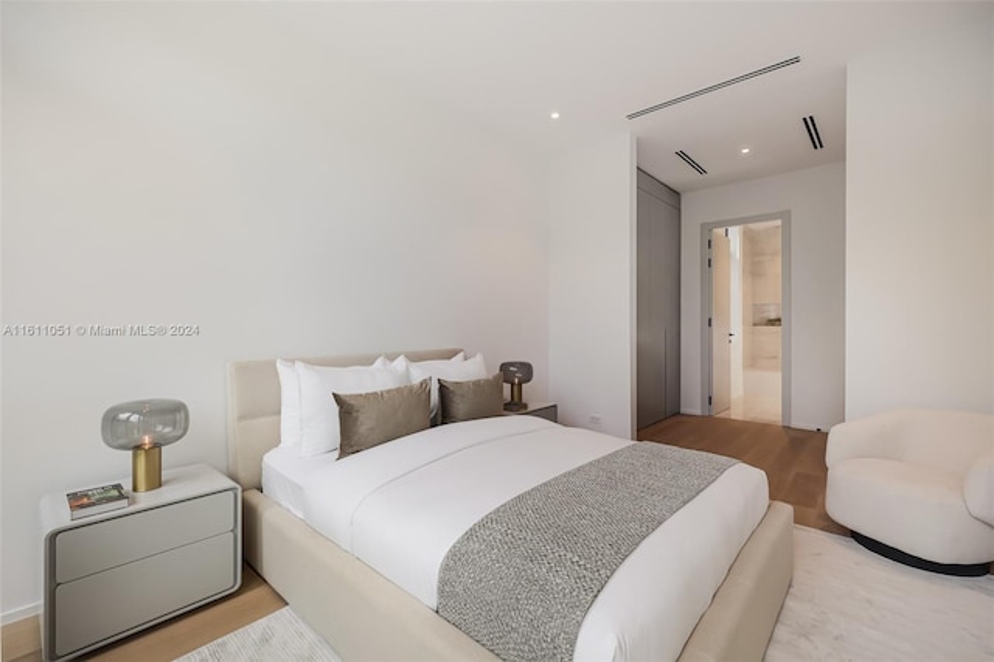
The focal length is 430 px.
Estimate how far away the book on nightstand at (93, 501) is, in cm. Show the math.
Edges: (68, 507), (127, 493)
Actual size: about 23.3 cm
Apparent size = sqrt((127 - 68)^2 + (507 - 493)^2) = 61 px
Depth = focal length * actual size / apparent size = 430 * 23.3 / 61 = 164.2 cm
